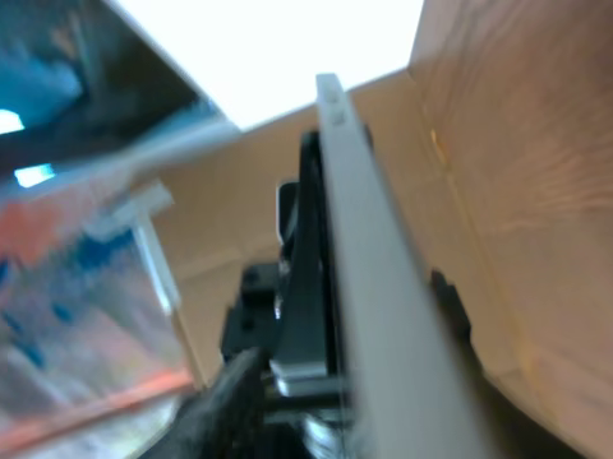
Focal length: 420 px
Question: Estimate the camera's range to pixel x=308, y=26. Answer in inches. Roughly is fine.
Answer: approx. 23in

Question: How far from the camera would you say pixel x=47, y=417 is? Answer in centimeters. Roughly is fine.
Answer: approx. 82cm

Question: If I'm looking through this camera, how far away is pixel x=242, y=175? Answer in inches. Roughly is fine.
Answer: approx. 31in

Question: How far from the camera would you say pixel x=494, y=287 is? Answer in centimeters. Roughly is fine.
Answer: approx. 75cm

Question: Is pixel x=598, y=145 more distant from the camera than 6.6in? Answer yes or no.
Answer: yes

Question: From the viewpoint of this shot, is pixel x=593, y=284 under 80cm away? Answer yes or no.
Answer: yes

